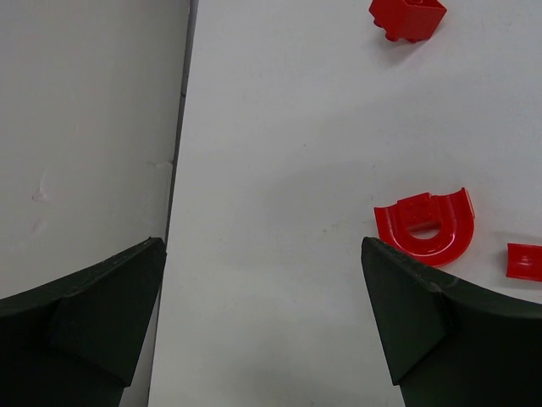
(1) Looking at this photo, what's the depth of pixel [367, 305]? Use mm.
Solution: 204 mm
(2) What's the z-distance of the red brick @ [407, 17] from the camera? Use mm.
Solution: 192 mm
(3) Depth of the red arch @ [423, 227] from the viewer? Use mm.
Solution: 180 mm
(4) Pixel [196, 275] farther than pixel [507, 47] by? Use mm.
Solution: 137 mm
(5) Tell me: pixel [438, 31] or pixel [226, 127], which is nearer the camera?
Solution: pixel [438, 31]
(6) I'd like to know which is nearer the camera: pixel [489, 236] or pixel [24, 262].
Solution: pixel [489, 236]
